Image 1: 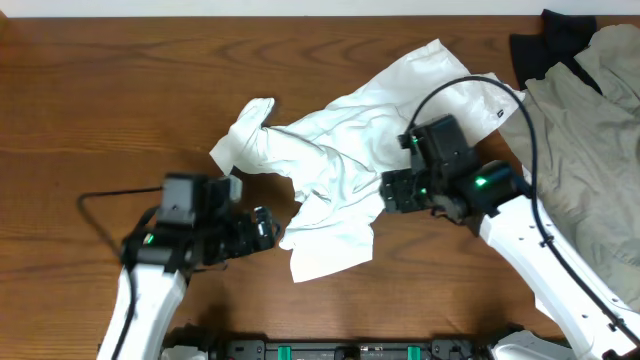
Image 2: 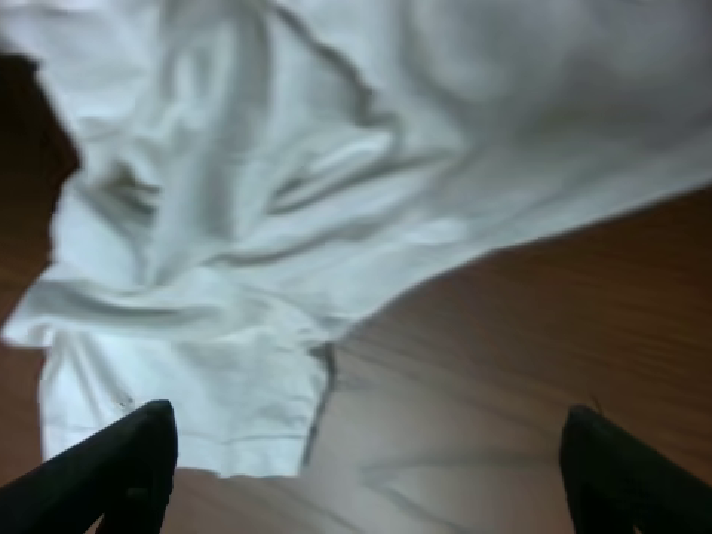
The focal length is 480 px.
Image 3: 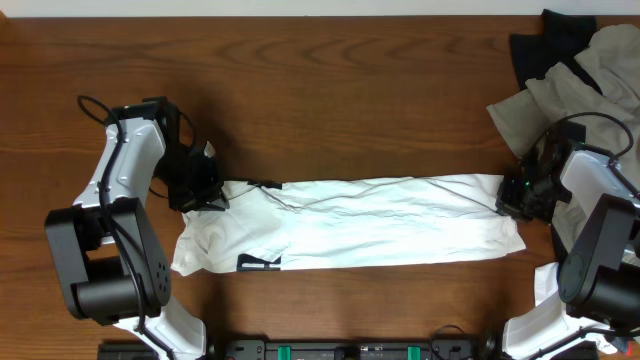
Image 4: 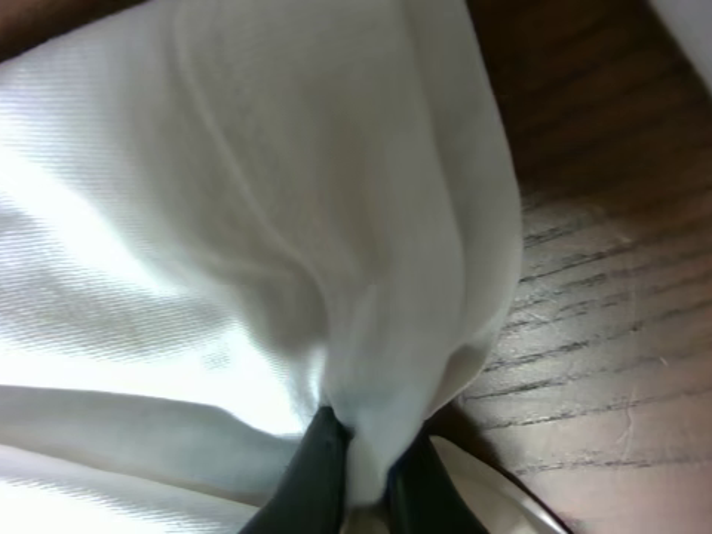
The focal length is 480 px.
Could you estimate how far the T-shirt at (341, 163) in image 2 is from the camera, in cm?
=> 23.8
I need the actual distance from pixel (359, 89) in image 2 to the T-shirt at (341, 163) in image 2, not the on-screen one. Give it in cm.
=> 3.7
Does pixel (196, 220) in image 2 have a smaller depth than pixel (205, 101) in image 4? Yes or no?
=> no
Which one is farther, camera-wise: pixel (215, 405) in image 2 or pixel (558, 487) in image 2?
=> pixel (215, 405) in image 2
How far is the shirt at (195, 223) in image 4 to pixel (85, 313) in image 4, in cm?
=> 3.2
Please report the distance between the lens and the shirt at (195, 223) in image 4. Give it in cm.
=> 7.7
